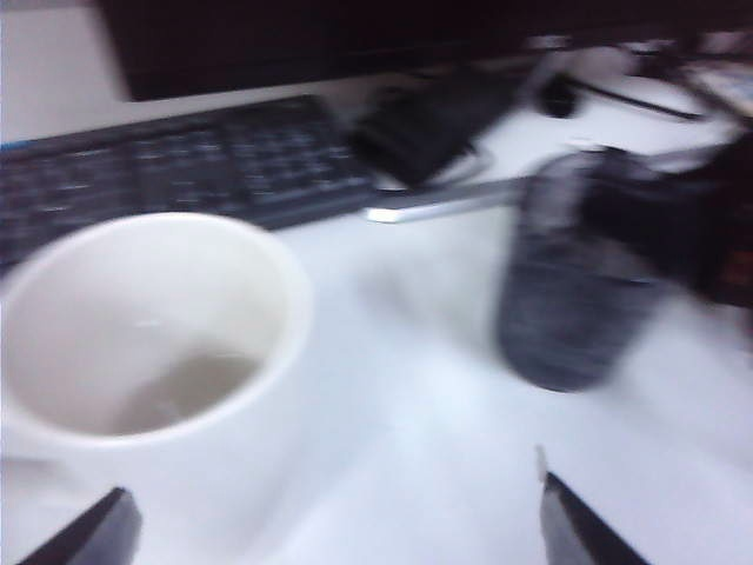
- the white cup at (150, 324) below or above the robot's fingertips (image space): Above.
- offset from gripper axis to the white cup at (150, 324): 7.9 centimeters left, 3.0 centimeters down.
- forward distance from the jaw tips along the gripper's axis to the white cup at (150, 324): 10.1 centimeters.
